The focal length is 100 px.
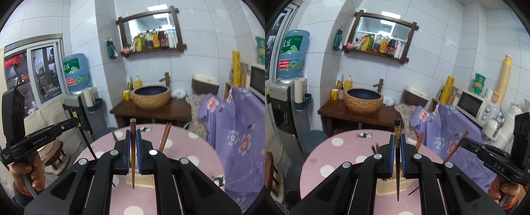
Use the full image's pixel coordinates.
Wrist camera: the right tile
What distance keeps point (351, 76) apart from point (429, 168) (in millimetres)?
1226

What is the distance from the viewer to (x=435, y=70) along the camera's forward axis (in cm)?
122.6

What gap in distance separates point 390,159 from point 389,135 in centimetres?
63.9

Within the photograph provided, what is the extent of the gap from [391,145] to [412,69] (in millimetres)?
1218

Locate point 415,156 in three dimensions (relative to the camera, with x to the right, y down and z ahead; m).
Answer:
(0.014, 0.037, 0.076)

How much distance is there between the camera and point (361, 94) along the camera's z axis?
3.431 feet

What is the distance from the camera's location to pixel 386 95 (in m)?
1.25

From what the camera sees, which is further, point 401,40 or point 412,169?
point 401,40

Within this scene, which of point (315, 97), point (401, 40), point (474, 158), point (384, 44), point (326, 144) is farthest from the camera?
point (401, 40)

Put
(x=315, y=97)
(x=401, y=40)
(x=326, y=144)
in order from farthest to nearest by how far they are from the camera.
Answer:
1. (x=401, y=40)
2. (x=315, y=97)
3. (x=326, y=144)

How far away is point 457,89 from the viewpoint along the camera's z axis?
1101 mm

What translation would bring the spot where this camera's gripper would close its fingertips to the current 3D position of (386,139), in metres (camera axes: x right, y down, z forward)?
(-0.076, 0.151, 0.520)

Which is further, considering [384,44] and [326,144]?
[384,44]

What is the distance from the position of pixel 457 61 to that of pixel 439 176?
5.169 ft

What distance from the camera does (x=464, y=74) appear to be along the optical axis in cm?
104.1

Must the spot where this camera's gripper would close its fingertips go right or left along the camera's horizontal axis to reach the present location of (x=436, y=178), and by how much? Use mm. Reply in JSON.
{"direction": "right", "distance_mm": 25}

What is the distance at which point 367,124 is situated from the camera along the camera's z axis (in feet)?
3.41

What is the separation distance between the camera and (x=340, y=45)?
2.219ft

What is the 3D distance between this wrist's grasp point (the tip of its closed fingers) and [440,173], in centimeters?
7.7

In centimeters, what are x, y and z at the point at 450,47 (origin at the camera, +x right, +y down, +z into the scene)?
(76.8, -92.0, 110.6)

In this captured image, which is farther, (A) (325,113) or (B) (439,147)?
(B) (439,147)

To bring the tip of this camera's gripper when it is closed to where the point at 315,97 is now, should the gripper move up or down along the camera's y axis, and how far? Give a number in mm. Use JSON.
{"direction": "up", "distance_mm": 153}

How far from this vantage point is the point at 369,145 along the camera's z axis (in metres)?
0.56

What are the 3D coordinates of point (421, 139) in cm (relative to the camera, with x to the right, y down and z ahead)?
(8.4, 10.0, 34.2)

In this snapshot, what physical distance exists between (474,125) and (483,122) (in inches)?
3.83

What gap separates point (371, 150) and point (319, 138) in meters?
0.62

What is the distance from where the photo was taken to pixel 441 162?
545 mm
